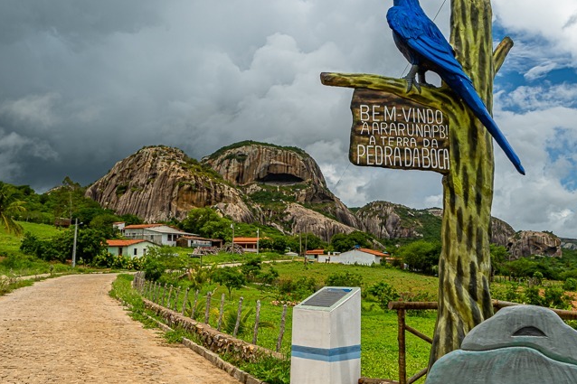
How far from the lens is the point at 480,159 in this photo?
6412 millimetres

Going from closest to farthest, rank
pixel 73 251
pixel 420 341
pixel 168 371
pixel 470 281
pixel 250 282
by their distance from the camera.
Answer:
pixel 470 281
pixel 168 371
pixel 420 341
pixel 250 282
pixel 73 251

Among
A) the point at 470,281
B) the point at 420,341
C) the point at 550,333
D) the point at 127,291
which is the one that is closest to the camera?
the point at 550,333

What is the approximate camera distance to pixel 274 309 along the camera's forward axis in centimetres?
2371

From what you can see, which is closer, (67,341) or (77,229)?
(67,341)

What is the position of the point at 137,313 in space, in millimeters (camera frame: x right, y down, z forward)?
(-4900, 3957, 18499)

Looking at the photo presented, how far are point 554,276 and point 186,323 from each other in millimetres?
50590

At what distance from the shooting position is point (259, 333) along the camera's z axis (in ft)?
49.0

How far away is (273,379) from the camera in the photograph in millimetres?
7669

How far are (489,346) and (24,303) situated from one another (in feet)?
64.9

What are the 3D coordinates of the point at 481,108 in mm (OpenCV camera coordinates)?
(2063, -883, 6139)

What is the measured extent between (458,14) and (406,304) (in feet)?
11.3

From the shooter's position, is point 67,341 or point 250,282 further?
point 250,282

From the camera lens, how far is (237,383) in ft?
27.7

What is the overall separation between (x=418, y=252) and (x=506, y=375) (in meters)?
60.1

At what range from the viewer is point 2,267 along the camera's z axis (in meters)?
40.5

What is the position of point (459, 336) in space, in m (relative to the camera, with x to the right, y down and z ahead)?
(1.84, 1.56, 6.10)

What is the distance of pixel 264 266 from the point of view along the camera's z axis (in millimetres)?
47364

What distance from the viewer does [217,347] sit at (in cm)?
1092

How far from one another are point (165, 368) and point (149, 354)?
150cm

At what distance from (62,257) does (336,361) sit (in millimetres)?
50852

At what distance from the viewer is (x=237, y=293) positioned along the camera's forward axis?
93.7 ft
